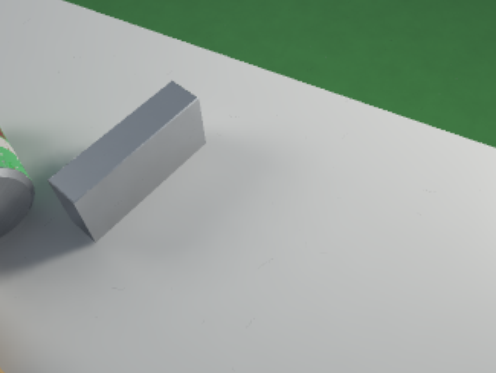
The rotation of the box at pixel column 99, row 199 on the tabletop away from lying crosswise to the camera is 49°.
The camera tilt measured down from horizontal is 58°.
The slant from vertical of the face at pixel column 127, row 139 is 90°.
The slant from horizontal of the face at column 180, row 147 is 90°.
